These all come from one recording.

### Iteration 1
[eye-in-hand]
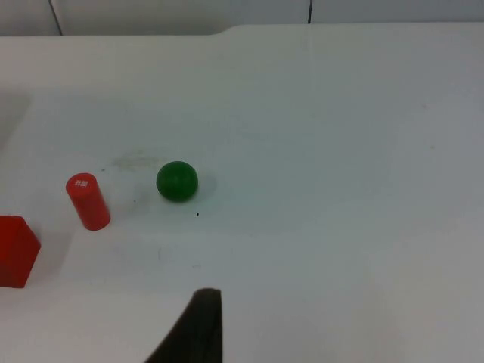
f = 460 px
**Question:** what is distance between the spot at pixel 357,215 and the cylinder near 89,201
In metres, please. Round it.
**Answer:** Around 0.27 metres.


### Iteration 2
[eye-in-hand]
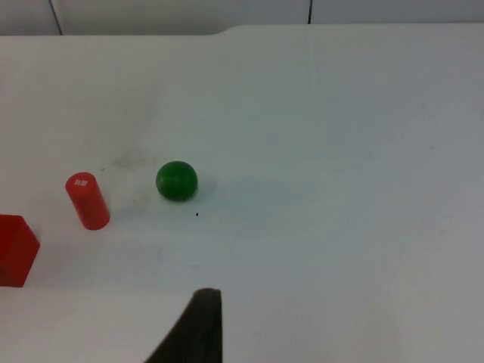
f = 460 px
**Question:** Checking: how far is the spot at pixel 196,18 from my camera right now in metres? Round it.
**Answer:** The spot at pixel 196,18 sits about 0.72 metres away.

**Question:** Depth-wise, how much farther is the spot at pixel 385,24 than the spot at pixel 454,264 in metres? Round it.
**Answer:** 0.28 metres more distance.

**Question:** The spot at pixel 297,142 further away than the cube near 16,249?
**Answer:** yes


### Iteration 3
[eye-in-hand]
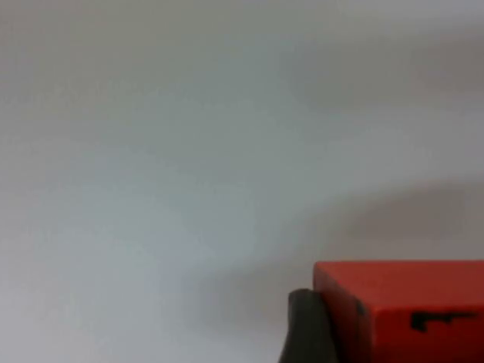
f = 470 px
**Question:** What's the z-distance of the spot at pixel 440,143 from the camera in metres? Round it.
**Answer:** About 0.16 metres.


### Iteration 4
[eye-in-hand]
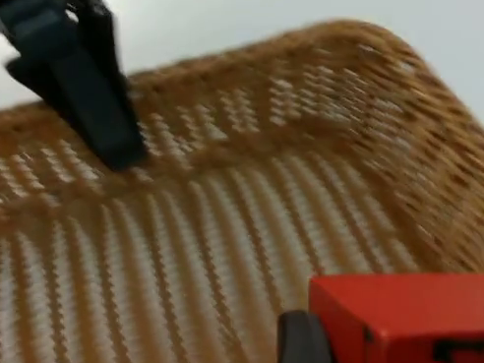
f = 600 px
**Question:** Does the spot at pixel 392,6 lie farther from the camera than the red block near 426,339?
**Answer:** yes

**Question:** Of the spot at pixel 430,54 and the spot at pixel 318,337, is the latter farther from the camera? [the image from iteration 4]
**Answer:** no

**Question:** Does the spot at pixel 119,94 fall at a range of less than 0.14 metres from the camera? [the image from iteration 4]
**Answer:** no

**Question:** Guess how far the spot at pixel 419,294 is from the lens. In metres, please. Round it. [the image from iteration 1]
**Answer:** It's about 0.42 metres away.

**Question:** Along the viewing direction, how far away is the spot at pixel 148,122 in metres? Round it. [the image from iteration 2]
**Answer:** Depth: 0.58 metres.

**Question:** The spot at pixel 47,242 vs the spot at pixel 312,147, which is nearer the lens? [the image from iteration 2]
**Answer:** The spot at pixel 47,242, it seems.

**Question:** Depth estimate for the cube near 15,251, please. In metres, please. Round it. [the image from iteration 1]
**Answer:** Depth: 0.42 metres.

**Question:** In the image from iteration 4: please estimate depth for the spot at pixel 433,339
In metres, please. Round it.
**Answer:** 0.08 metres.

